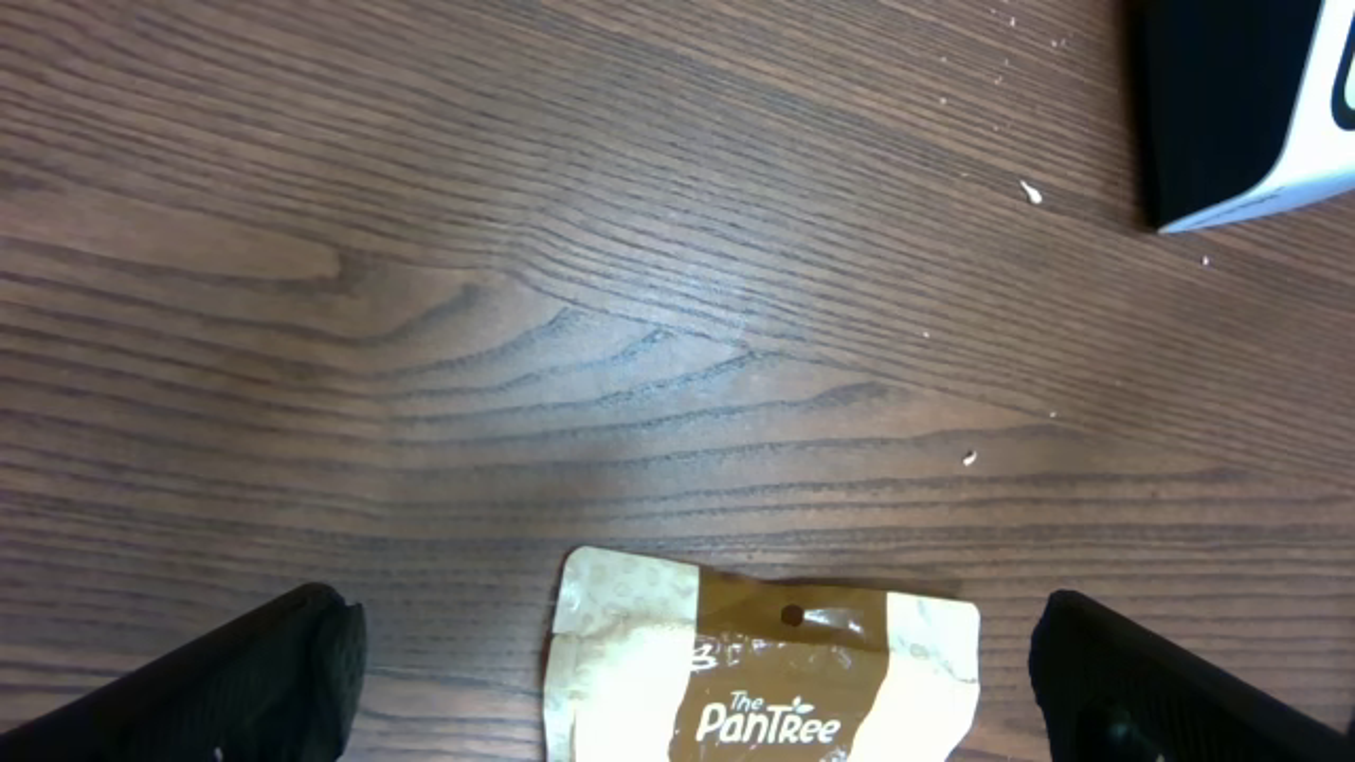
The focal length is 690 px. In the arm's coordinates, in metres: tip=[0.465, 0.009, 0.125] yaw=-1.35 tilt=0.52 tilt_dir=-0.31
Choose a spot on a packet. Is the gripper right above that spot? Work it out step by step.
Packet: at (716, 667)
Where the gripper would land: (563, 483)
Gap right in the image ≈ 0.047 m
Gap up in the image ≈ -0.058 m
Image right, in the arm's axes = (cos(yaw), sin(yaw)) = (cos(-1.35), sin(-1.35)) = (0.219, -0.976)
Image up, in the arm's axes = (-sin(yaw), cos(yaw)) = (0.976, 0.219)
Move = gap right × image right + gap up × image up = 0.047 × (0.219, -0.976) + (-0.058) × (0.976, 0.219) = (-0.046, -0.059) m
Goal = tip + move = (0.465, 0.009) + (-0.046, -0.059) = (0.419, -0.050) m
Distance to move = √((-0.046)² + (-0.059)²) = 0.075 m
Lined up (within 0.02 m)? 0.075 ≥ 0.02, so no
